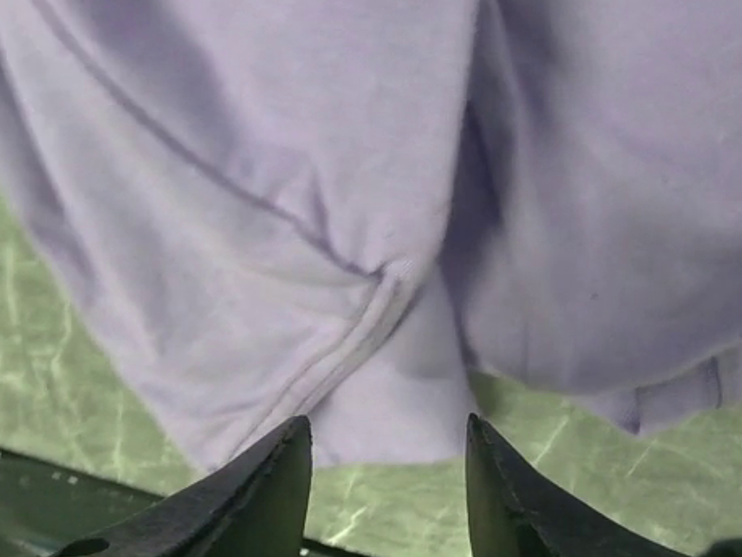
Quick one: lateral offset from the jaws to the t-shirt at (365, 164)? Reply in plain English.
Answer:
The horizontal offset in the image from the tool tip to the t-shirt at (365, 164) is 0.4 cm to the left.
Forward gap along the gripper's axis between gripper tips and the t-shirt at (365, 164)? Reply in plain English.
Answer:
In the pointing direction, the distance still to close between the jaws and the t-shirt at (365, 164) is 3.8 cm.
